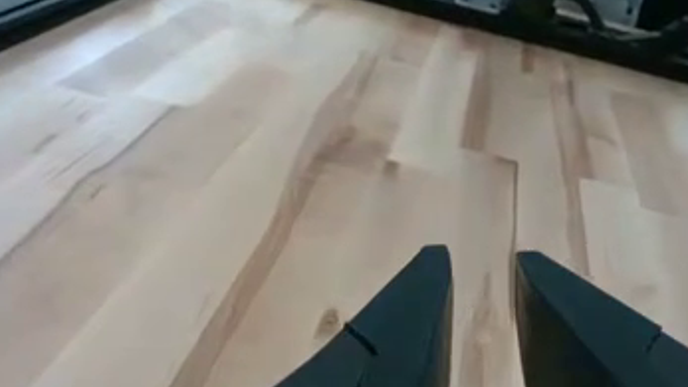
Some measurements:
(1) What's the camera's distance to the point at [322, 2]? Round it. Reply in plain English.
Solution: 71 cm.
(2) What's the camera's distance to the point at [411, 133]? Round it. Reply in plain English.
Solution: 47 cm.
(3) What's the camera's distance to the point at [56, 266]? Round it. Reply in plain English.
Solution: 31 cm.
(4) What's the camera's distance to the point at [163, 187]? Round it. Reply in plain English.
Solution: 37 cm.
